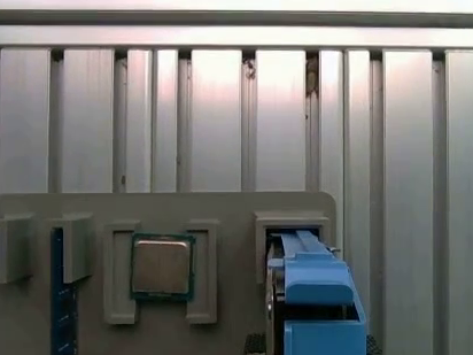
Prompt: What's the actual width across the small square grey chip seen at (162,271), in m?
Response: Around 0.03 metres across.

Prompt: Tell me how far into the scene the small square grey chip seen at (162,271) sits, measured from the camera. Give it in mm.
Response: The small square grey chip seen at (162,271) sits about 260 millimetres away.

